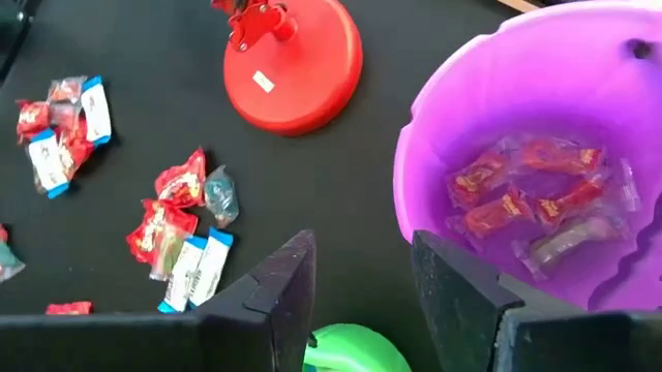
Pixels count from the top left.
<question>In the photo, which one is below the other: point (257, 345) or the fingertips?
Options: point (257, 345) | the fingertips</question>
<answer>point (257, 345)</answer>
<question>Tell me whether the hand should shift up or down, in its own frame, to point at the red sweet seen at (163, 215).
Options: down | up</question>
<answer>down</answer>
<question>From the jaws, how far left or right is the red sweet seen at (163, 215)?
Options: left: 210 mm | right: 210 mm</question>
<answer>left: 210 mm</answer>
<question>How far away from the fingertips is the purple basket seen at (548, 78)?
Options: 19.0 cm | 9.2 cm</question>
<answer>19.0 cm</answer>
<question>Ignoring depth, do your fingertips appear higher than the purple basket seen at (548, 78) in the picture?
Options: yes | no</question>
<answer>no</answer>
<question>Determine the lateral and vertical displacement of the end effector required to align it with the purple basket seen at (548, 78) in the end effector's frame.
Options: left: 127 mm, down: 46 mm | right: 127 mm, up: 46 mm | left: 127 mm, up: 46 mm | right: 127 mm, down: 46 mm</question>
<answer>right: 127 mm, up: 46 mm</answer>
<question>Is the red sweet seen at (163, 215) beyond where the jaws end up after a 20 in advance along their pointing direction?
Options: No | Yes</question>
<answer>No</answer>
